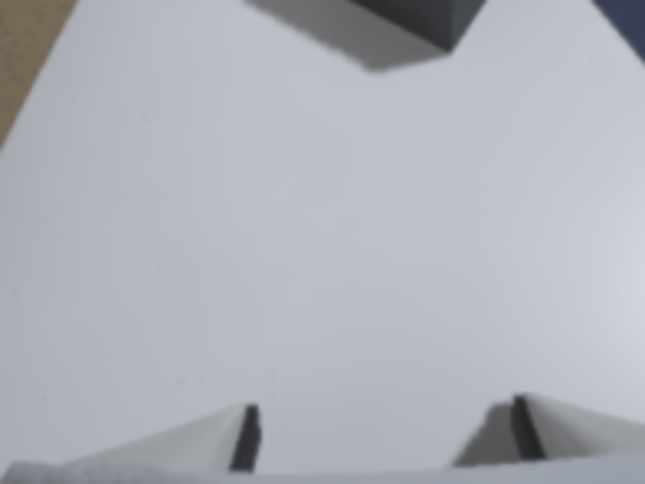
Question: What is the true 3D distance from the point at x=90, y=161 to the point at x=381, y=158, in centimetres?
Answer: 7.1 centimetres

Question: Quick one: depth of the point at x=270, y=433, in centimetres?
Answer: 16.8 centimetres

Question: What's the range from the camera to the point at x=90, y=161, in centimetres?
Answer: 18.8 centimetres

Question: Say the depth of the point at x=80, y=161. Use centimetres.
Answer: 18.8 centimetres

Question: Between the point at x=207, y=155 and the point at x=14, y=322, how far is it, in centimetres?
Answer: 6.2 centimetres

Question: How far from the point at x=270, y=433 is the point at x=80, y=161, in centimetres?
Answer: 7.9 centimetres

Question: How far from the camera would you say the point at x=381, y=158 is, in centimetres?
Answer: 17.8 centimetres

Question: the point at x=14, y=322 further than 40 centimetres from cam
(yes/no)
Answer: No

